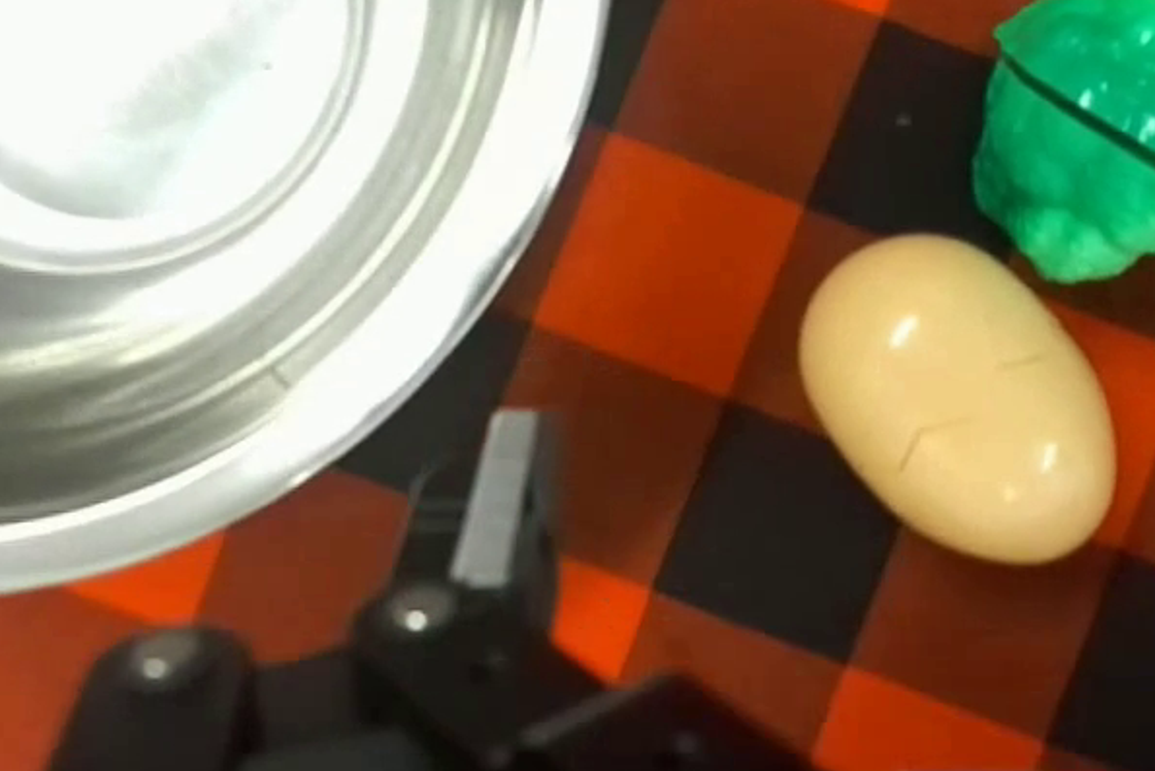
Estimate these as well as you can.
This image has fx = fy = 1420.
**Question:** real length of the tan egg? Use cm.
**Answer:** 6

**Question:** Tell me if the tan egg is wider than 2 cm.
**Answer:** yes

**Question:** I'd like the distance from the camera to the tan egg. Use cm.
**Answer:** 24

